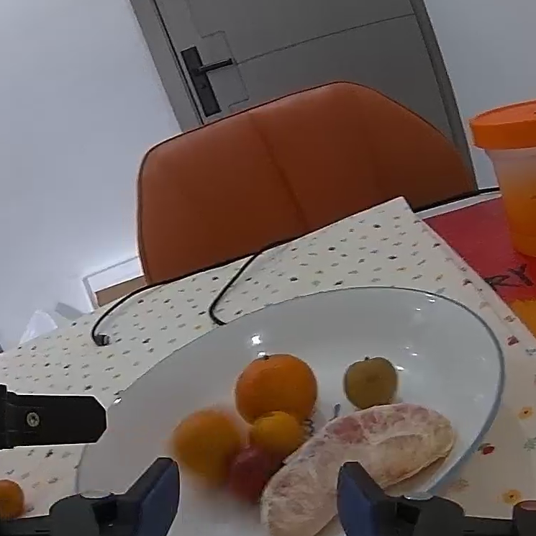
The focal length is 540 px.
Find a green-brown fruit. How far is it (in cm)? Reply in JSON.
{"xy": [372, 380], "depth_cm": 25.5}
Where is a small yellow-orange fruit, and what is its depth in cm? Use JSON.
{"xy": [277, 431], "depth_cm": 24.6}
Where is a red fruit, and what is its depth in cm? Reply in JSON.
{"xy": [252, 473], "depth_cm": 23.8}
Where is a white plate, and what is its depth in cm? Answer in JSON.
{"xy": [471, 343], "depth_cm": 23.6}
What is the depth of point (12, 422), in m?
0.15
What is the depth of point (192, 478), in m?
0.26
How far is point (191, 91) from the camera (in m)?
1.58
